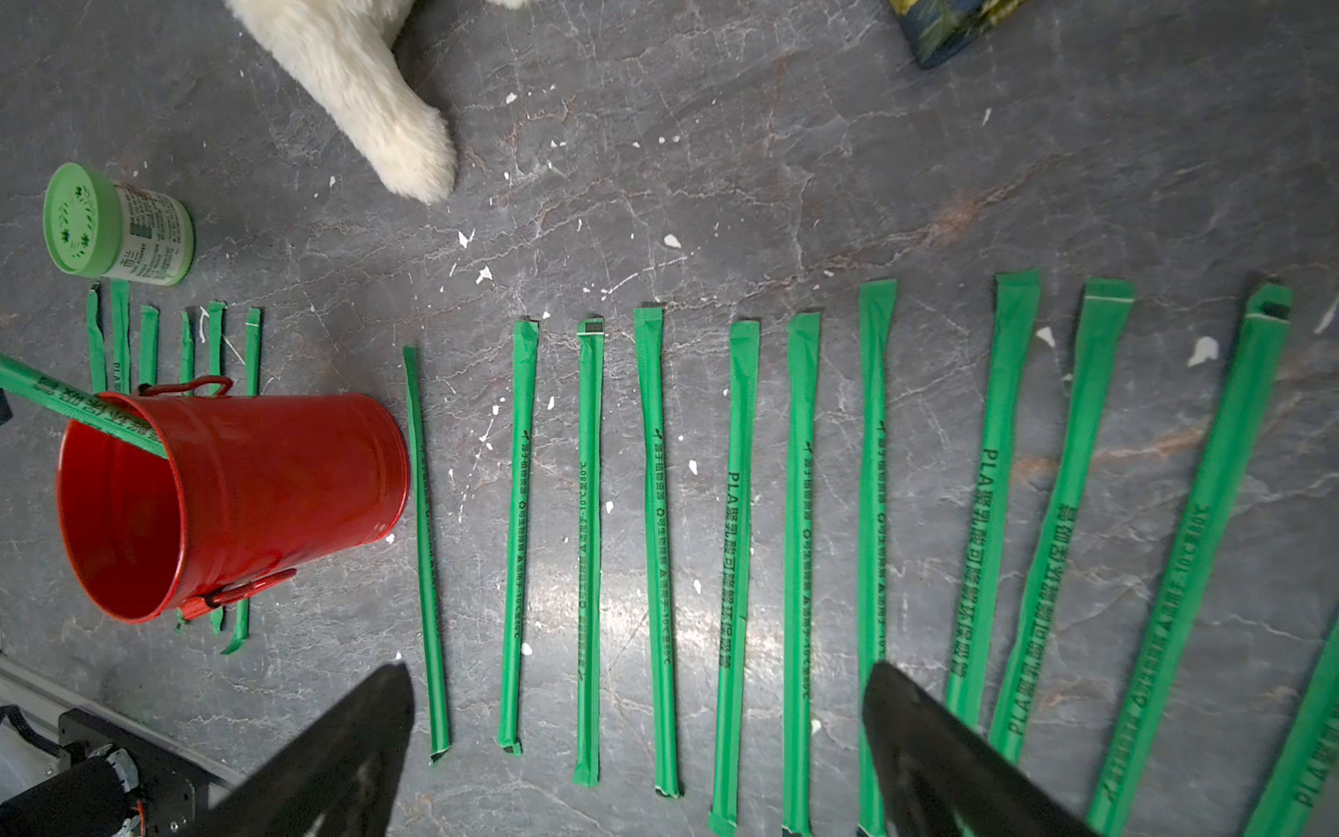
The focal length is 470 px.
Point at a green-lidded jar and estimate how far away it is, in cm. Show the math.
Location: (118, 231)
Edge pixels: (101, 276), (133, 186)
Apparent size = √((133 − 101)² + (276 − 186)²) = 96 px
Real size ≈ 6.1 cm
Distance from the camera = focal length × real size / apparent size = 470 × 6.1 / 96 = 29.9 cm
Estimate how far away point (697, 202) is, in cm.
22.7
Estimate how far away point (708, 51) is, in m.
0.22
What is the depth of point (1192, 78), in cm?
16.8
